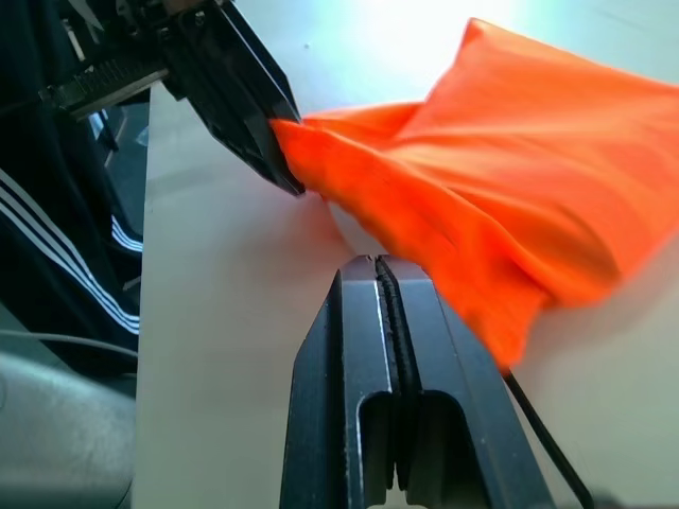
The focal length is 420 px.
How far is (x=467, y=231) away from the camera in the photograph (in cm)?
12.7

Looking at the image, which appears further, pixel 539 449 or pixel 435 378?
pixel 539 449

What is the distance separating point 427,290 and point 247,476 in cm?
7.1

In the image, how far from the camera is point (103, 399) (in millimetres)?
280

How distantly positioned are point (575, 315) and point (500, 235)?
0.041 metres

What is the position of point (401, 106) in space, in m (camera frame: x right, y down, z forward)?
(0.031, -0.069, 0.197)

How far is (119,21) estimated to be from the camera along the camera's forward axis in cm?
13.7

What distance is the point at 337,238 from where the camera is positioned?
0.556 feet

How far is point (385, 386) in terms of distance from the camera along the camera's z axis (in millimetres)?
59

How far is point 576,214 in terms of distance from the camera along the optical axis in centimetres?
13.4

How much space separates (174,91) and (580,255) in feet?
0.502

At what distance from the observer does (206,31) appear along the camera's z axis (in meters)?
0.141

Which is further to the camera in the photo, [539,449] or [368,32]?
[368,32]

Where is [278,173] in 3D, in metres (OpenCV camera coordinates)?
(-0.020, -0.029, 0.152)

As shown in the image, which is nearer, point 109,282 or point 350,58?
point 350,58

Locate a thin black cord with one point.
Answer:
(537, 429)

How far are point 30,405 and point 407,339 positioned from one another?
27.2 centimetres

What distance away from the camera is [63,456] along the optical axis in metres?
0.257
